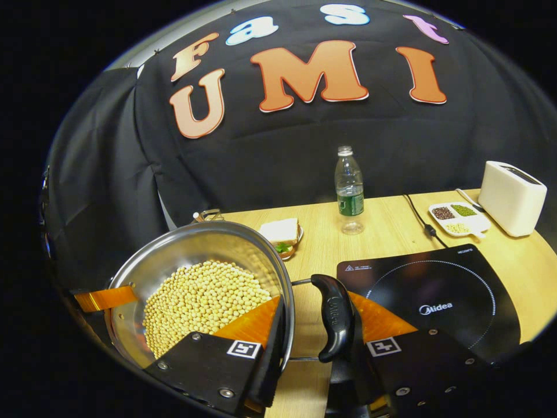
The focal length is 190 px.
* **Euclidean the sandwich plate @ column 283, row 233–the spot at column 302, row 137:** 36.6 centimeters
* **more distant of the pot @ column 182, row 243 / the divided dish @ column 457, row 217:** the divided dish
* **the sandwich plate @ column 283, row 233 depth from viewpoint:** 44.5 centimeters
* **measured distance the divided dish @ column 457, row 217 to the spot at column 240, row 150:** 75.1 centimeters
